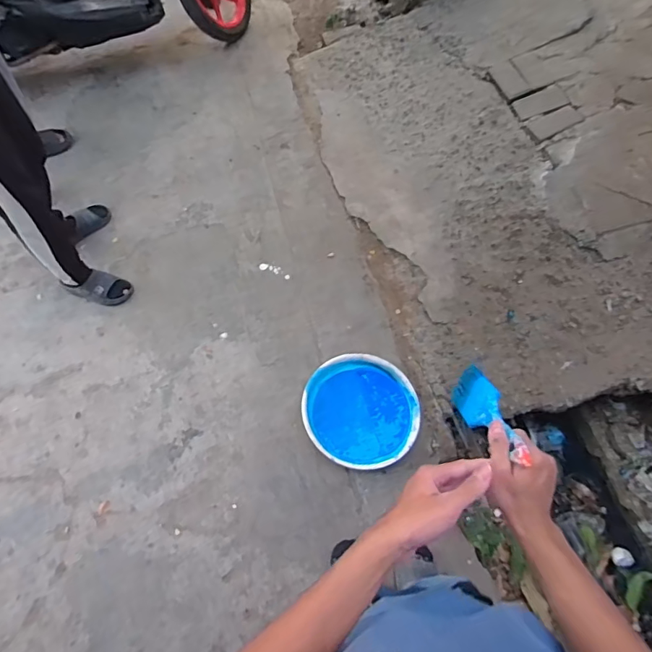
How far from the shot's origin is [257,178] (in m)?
1.953

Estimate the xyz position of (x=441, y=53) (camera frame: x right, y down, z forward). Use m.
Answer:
(0.549, -1.300, 2.201)

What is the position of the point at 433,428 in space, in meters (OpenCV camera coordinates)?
(0.362, 0.345, 1.559)

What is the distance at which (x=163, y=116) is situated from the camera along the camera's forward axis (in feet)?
6.899

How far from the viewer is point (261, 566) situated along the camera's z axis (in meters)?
1.349

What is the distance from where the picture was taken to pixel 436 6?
7.621 ft

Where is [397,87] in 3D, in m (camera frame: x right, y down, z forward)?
(0.337, -1.120, 2.165)

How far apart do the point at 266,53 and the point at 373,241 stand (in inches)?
49.72

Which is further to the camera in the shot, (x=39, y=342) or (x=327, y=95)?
(x=327, y=95)

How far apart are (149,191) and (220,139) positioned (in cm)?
38.8

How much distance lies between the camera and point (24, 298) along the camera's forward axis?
1.752m

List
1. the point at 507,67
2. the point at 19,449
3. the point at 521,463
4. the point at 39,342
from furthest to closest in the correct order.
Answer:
the point at 507,67
the point at 39,342
the point at 19,449
the point at 521,463

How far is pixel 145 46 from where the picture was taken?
228.3 cm

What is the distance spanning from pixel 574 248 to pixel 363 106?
3.679 feet

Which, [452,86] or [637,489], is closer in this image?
[637,489]

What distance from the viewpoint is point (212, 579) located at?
1326mm

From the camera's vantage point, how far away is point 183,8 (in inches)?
85.99

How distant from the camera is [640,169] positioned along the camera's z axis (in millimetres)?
1796

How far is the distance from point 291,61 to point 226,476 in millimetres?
2009

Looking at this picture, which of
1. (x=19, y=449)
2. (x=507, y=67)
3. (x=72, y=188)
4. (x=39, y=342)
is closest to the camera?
(x=19, y=449)

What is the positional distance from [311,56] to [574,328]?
1.807 meters

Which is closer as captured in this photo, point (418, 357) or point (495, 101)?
point (418, 357)

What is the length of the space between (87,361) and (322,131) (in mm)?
1376
